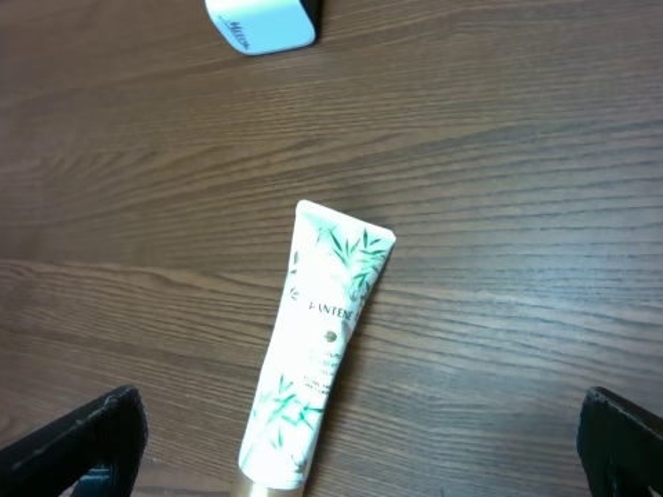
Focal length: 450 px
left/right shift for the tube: 1.4 cm to the left
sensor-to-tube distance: 30.4 cm
